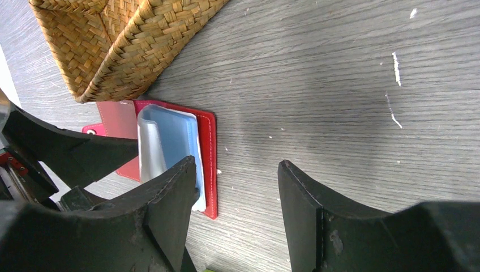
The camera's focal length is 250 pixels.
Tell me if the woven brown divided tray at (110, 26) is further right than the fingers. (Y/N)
N.
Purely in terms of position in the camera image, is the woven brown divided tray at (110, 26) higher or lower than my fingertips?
Higher.
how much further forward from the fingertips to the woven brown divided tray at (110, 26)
17 centimeters.
